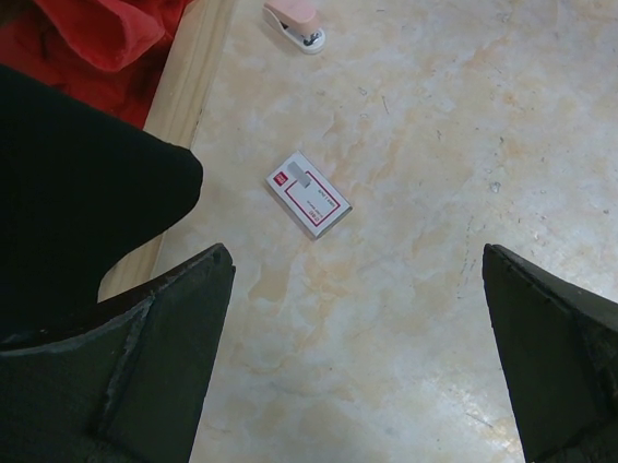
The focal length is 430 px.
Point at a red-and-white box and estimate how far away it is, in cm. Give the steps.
Location: (297, 181)
Endpoints: (291, 209), (326, 178)
Size in the image = sqrt((326 - 291)**2 + (209 - 178)**2) = 47 px
Physical size ~ 3.9 cm
Depth = focal length * physical size / size in the image = 430 * 3.9 / 47 = 35.7 cm
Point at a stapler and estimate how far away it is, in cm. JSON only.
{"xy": [289, 14], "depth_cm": 37.6}
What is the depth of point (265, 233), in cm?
36.0
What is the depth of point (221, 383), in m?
0.327
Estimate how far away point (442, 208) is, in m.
0.354
